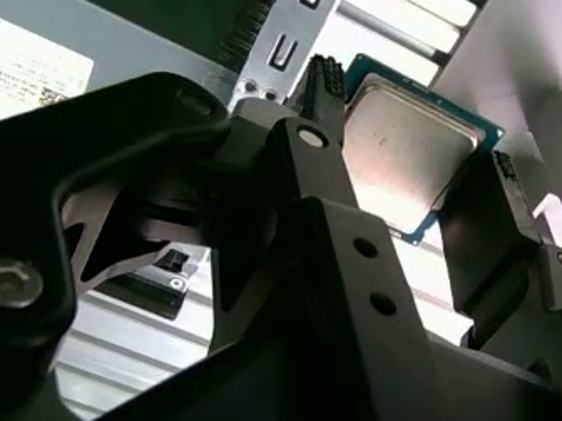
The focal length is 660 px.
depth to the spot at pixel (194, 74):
223 mm
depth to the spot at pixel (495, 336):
117 mm
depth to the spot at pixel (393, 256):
89 mm
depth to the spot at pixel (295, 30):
195 mm
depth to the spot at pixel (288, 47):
198 mm
